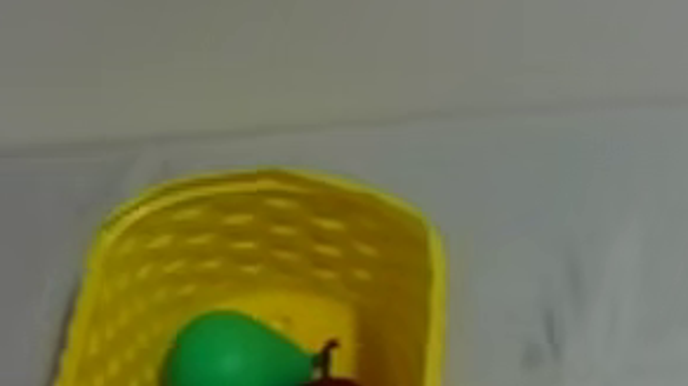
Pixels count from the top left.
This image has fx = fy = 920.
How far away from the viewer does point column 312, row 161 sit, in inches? ~26.1 in
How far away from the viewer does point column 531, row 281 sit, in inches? ~23.2 in
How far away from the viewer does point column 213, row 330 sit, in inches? ~19.2 in
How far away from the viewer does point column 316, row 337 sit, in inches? ~21.4 in
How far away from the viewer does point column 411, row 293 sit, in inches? ~19.7 in
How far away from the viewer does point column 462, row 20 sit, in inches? ~23.9 in
